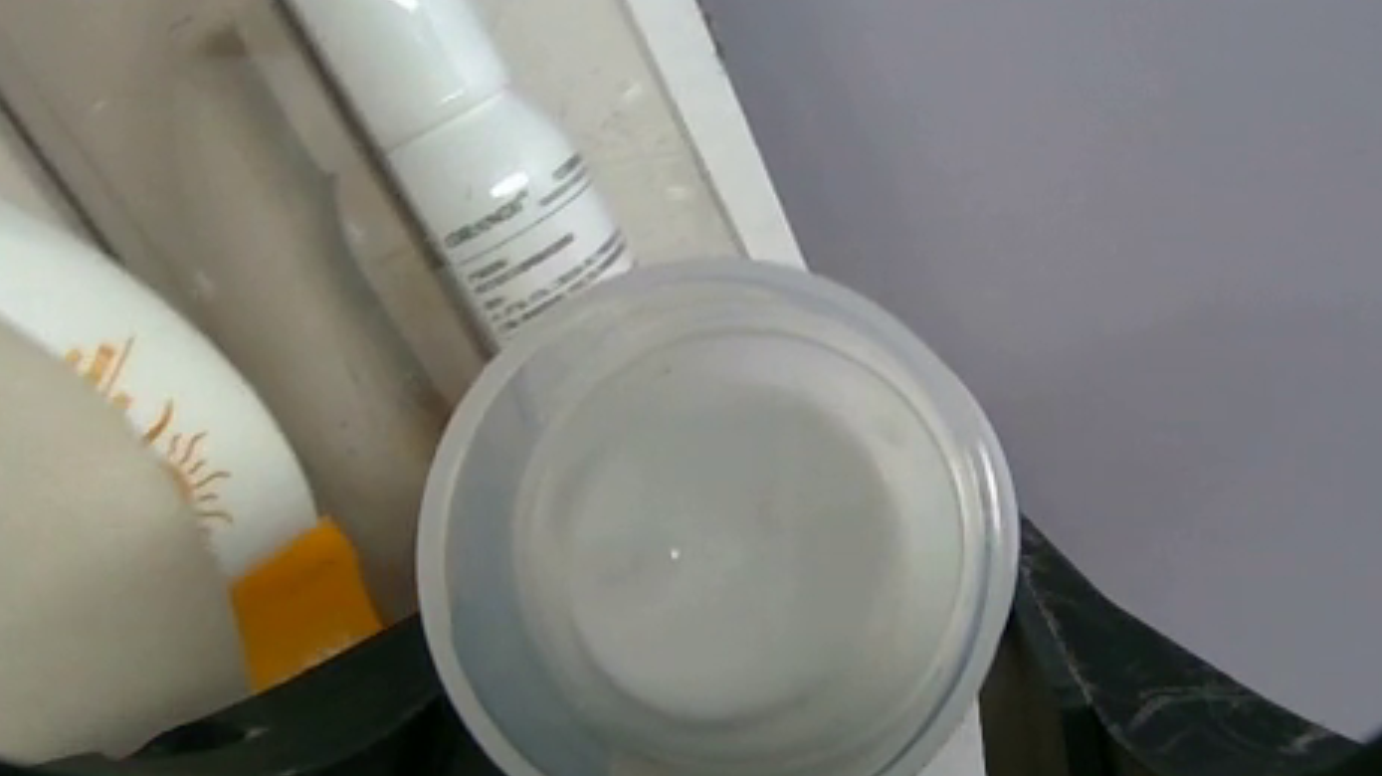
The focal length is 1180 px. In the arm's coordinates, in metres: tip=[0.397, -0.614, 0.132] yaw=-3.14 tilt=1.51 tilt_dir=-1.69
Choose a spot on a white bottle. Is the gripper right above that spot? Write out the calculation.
White bottle: at (502, 192)
Where the gripper would land: (254, 649)
Offset right in the picture ~ -0.007 m (measured parallel to the ground, though from here the point appears right of the landing spot)
Offset up in the picture ~ 0.075 m
Picture right, in the arm's axes = (cos(yaw), sin(yaw)) = (cos(-3.14), sin(-3.14)) = (-1.000, -0.002)
Picture up, in the arm's axes = (-sin(yaw), cos(yaw)) = (0.002, -1.000)
Move = offset right * picture right + offset up * picture up = -0.007 * (-1.000, -0.002) + 0.075 * (0.002, -1.000) = (0.007, -0.075) m
New position = tip + move = (0.397, -0.614) + (0.007, -0.075) = (0.404, -0.689) m
Distance to move = sqrt(0.007**2 + (-0.075)**2) = 0.075 m
Lined up (within 0.02 m)? 0.075 >= 0.02, so no
